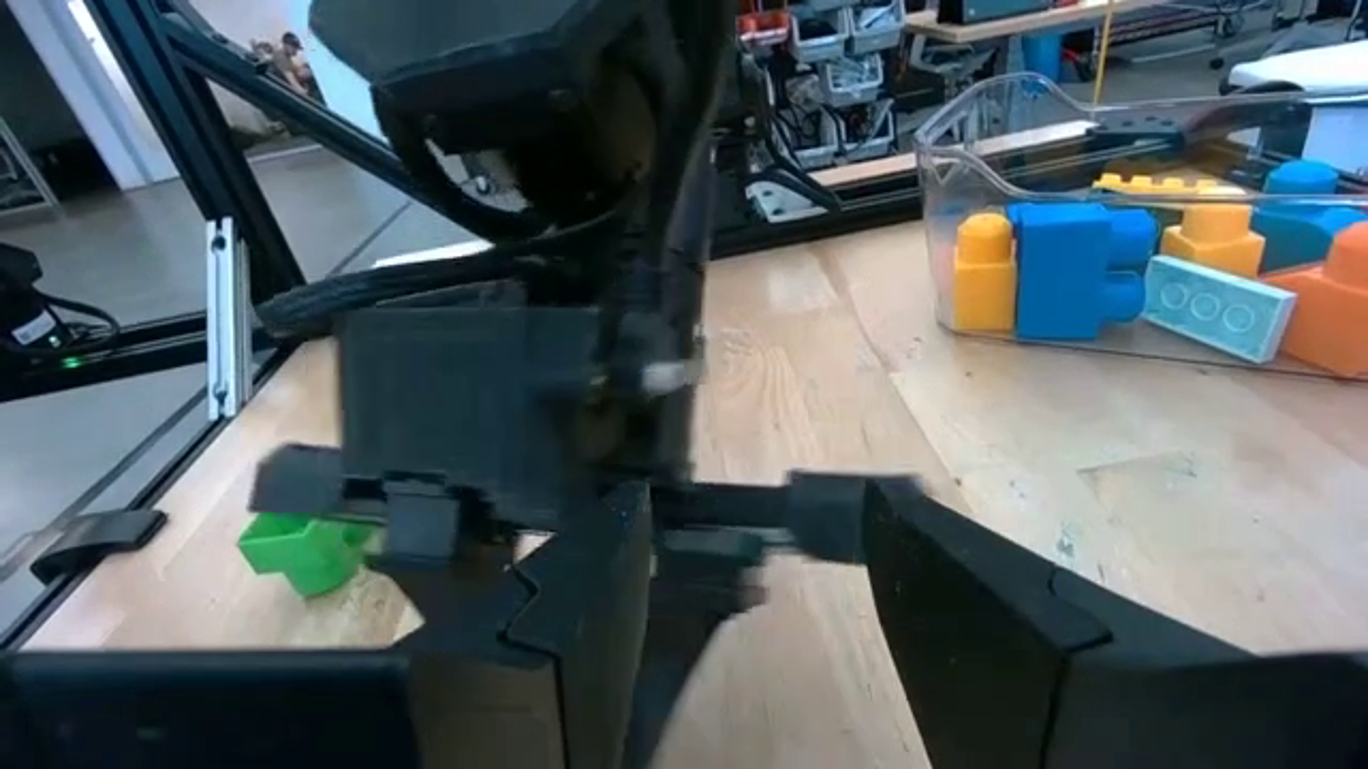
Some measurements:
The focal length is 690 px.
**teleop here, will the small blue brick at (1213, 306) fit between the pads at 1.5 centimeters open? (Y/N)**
N

